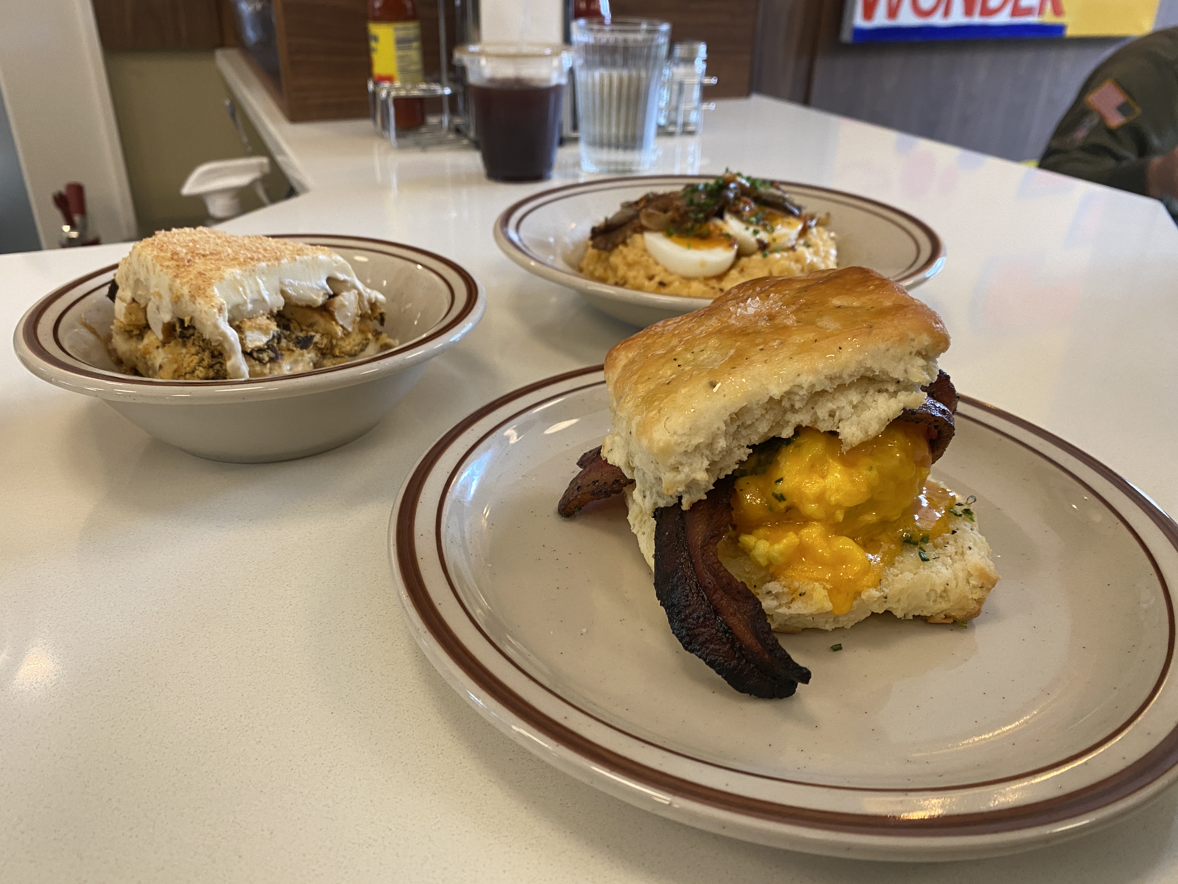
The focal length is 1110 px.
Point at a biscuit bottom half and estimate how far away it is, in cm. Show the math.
Pixel: (898, 590)
Opposite edges: (647, 561), (993, 586)
Apparent size = √((993 − 647)² + (586 − 561)²) = 347 px
Real size ≈ 9.8 cm
Depth = focal length × real size ÷ apparent size = 1110 × 9.8 ÷ 347 = 31.3 cm
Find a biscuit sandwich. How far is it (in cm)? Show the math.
Pixel: (789, 469)
Opposite edges: (747, 285), (807, 678)
Apparent size = √((807 − 747)² + (678 − 285)²) = 398 px
Real size ≈ 11.3 cm
Depth = focal length × real size ÷ apparent size = 1110 × 11.3 ÷ 398 = 31.5 cm
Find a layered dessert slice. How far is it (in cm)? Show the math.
Pixel: (238, 308)
Opposite edges: (116, 303), (382, 312)
Apparent size = √((382 − 116)² + (312 − 303)²) = 266 px
Real size ≈ 9.1 cm
Depth = focal length × real size ÷ apparent size = 1110 × 9.1 ÷ 266 = 38.0 cm
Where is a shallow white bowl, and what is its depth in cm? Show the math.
Pixel: (268, 400)
Opposite edges: (27, 368), (480, 318)
Apparent size = √((480 − 27)² + (368 − 318)²) = 456 px
Real size ≈ 15.0 cm
Depth = focal length × real size ÷ apparent size = 1110 × 15.0 ÷ 456 = 36.5 cm
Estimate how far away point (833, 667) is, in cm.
30.0
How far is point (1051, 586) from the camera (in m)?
0.324
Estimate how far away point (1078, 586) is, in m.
0.322
